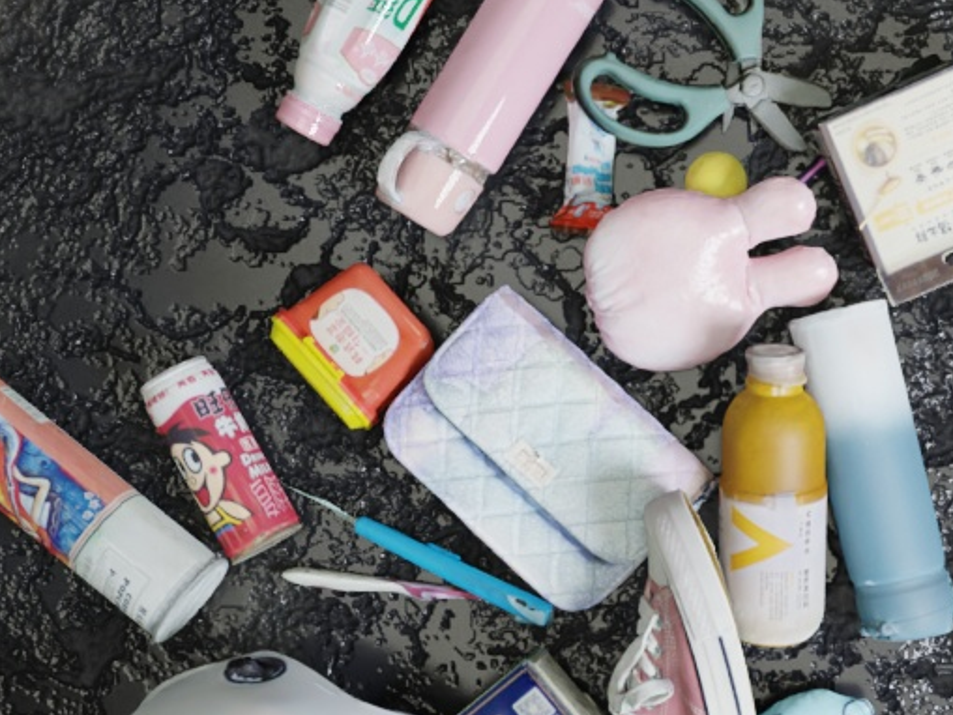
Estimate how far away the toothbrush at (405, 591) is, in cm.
115.6
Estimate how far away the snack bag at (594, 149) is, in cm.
113.0
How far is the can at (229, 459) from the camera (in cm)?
114.5
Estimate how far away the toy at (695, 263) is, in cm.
110.0
